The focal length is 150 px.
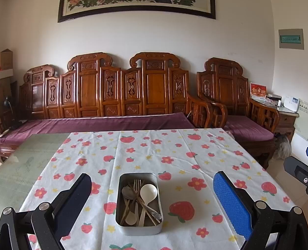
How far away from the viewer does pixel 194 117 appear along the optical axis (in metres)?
1.333

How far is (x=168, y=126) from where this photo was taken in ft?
4.075

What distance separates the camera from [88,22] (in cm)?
125.9

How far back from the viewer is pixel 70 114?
1466 millimetres

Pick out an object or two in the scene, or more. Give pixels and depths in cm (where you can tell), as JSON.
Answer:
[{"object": "strawberry-print tablecloth", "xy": [178, 161], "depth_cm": 64.2}, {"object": "fork", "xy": [137, 185], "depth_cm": 47.6}, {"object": "carved wooden sofa", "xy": [108, 97], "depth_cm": 148.2}, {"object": "metal rectangular tin", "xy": [139, 229], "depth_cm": 30.1}, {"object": "white spoon", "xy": [148, 191], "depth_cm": 44.9}, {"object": "glass-topped table", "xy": [17, 168]}]

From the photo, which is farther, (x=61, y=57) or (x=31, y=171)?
(x=61, y=57)

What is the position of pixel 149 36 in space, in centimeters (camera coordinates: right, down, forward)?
(-4.8, -92.8, 139.4)

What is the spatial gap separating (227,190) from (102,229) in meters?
0.391

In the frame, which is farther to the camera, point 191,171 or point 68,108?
point 68,108

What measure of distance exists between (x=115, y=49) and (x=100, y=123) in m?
0.791

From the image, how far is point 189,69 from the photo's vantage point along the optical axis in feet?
5.091

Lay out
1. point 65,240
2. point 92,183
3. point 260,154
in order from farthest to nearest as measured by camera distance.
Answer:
1. point 260,154
2. point 92,183
3. point 65,240

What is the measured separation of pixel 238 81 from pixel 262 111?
1.528ft

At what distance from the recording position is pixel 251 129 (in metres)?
1.178

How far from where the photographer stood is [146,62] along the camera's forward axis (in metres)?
1.456

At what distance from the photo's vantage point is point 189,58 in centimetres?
150.8

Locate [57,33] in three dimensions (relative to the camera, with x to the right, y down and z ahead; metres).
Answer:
(-1.095, -1.067, 1.248)

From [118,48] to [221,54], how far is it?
45.39 inches
